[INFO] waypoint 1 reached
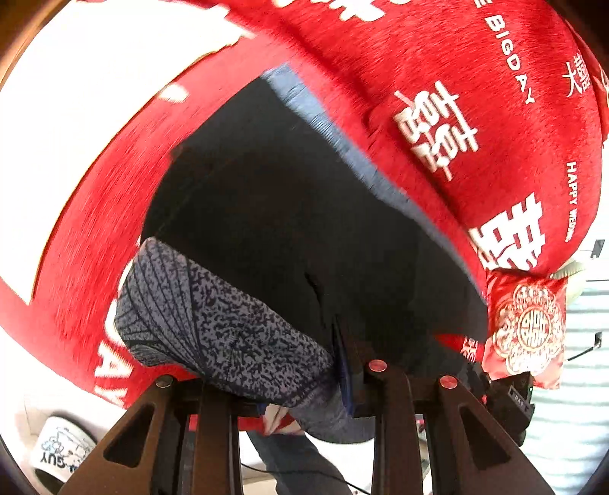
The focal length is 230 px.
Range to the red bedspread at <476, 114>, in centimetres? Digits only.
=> 26.0
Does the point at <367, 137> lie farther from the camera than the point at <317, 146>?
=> yes
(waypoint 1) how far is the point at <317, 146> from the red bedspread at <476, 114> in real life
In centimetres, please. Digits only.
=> 31.1
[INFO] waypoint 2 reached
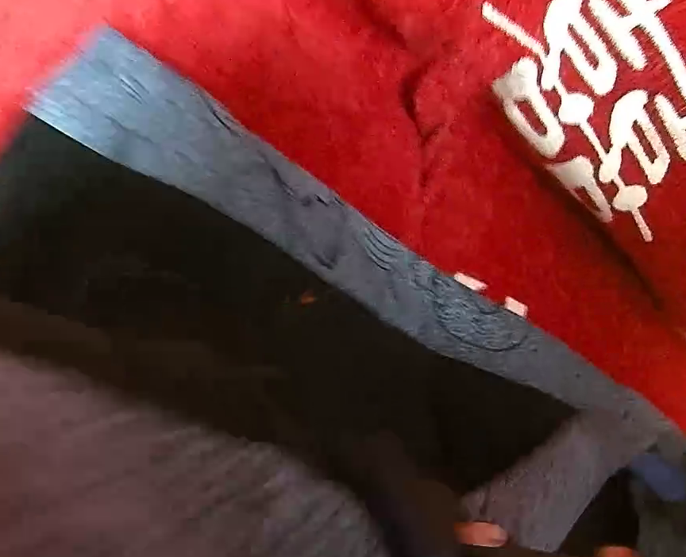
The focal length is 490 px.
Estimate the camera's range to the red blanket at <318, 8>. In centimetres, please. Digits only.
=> 23.5
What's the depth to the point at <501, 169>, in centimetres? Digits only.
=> 30.6
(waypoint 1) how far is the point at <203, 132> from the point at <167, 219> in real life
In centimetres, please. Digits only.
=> 8.4
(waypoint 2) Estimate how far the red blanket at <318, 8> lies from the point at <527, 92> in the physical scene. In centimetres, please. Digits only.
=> 11.9
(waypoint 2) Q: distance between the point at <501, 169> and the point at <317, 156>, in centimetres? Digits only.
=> 14.1
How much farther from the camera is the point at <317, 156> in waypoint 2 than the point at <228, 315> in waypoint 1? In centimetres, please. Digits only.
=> 16.2
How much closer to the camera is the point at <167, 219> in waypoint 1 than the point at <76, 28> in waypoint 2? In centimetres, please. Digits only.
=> 4.0
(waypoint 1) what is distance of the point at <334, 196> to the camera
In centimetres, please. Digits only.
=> 22.1
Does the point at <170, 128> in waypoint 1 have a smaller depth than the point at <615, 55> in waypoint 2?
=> yes
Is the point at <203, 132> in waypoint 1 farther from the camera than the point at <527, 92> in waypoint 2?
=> no
